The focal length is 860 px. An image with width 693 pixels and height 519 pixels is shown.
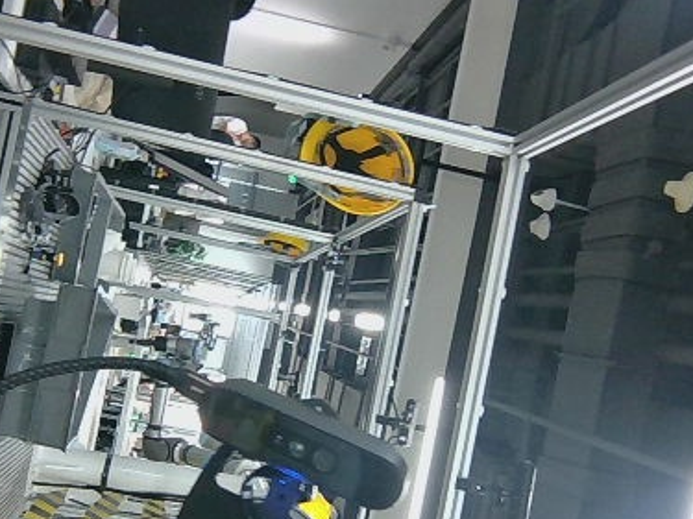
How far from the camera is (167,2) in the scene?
2.432 meters

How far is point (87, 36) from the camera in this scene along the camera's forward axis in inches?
54.16

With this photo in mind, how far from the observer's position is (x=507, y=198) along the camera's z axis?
4.805 ft

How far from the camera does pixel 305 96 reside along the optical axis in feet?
4.768

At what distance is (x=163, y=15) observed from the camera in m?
2.441

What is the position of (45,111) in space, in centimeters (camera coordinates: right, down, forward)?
(-70.2, -34.4, 199.6)

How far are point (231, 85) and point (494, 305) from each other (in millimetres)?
569

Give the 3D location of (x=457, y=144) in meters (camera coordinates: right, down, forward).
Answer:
(0.188, -0.194, 1.491)

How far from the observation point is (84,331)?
84.53 inches

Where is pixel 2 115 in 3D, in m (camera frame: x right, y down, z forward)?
(-0.768, -0.322, 1.909)

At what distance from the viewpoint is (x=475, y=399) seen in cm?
145.6

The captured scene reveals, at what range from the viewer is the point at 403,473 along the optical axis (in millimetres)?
323

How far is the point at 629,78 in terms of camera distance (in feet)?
3.661
